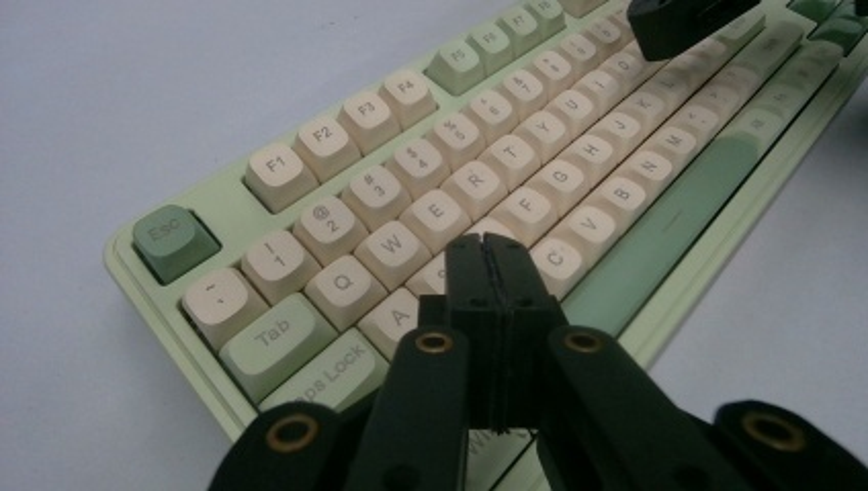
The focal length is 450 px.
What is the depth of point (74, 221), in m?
0.174
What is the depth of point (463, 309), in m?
0.070
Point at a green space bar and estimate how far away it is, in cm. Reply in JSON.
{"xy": [606, 299], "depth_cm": 13.1}
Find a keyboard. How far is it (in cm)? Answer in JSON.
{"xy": [559, 144], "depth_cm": 16.5}
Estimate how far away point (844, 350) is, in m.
0.154
